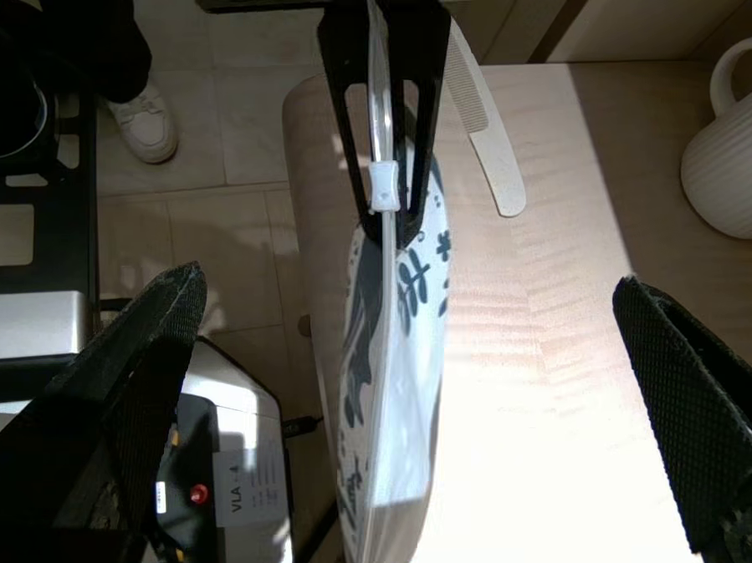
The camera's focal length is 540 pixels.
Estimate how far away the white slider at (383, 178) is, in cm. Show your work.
Real size ≈ 1.3 cm
Edge pixels: (382, 160), (385, 211)
Size in the image = √((385 − 382)² + (211 − 160)²) = 51 px
Distance = focal length × real size ÷ size in the image = 540 × 1.3 ÷ 51 = 13.8 cm
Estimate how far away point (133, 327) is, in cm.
9.2
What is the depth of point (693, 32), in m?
0.407
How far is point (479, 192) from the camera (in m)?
0.365
